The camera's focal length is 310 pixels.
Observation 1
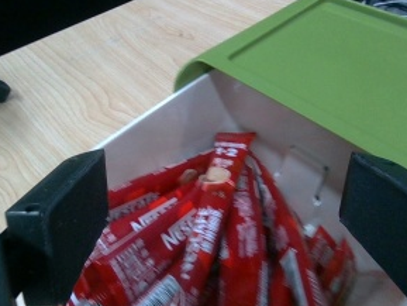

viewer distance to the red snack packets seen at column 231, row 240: 14.9 cm.
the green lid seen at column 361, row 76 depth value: 16.4 cm.
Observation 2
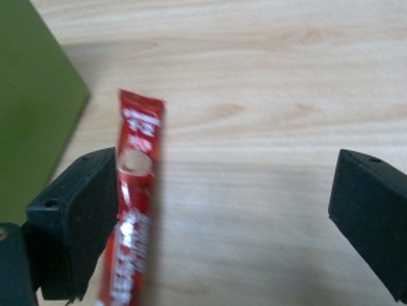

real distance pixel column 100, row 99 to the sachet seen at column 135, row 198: 9.3 cm.
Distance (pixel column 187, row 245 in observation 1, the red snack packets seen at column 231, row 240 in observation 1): 2.4 cm.
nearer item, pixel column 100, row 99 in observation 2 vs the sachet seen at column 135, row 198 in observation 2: The sachet seen at column 135, row 198 in observation 2.
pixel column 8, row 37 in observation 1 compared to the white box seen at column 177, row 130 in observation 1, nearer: The white box seen at column 177, row 130 in observation 1.
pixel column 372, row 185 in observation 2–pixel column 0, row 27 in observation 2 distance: 15.9 cm.
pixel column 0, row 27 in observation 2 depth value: 13.4 cm.
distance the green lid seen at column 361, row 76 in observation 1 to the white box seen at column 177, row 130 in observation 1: 10.5 cm.
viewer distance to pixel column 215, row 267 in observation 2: 12.5 cm.
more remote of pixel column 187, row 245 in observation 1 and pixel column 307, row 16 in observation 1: Pixel column 307, row 16 in observation 1.
